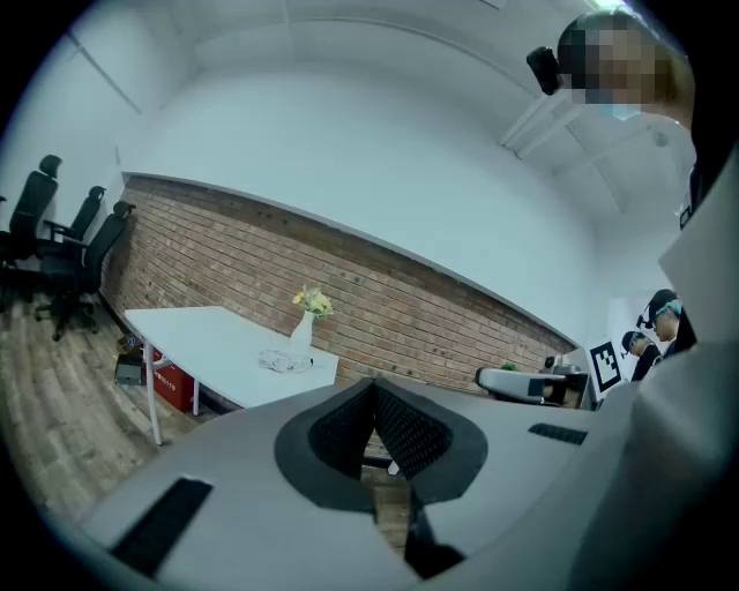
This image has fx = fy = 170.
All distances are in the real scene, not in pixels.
Operator: How far would I have to move to get from point (345,172) to point (378,194) in a straight line?
Robot: 222 millimetres
Operator: I'd like to know the distance between point (255,331) and point (508,251).
Robot: 1569 millimetres
Operator: What's the range from the camera to point (345,172)?
Robot: 836 millimetres
Operator: Point (255,331) is less than 1200 millimetres from camera, true?
Robot: yes
Operator: I'd like to know the distance between point (457,387) and point (411,309).
Robot: 639 millimetres
Operator: From the camera, how far is point (378,194)?
Robot: 855 millimetres
Operator: Seen from the camera, which is farther off, point (411,309) or point (321,354)?
Robot: point (411,309)
Operator: How far into the scene is point (508,251), counting from the camera?
Robot: 952 millimetres
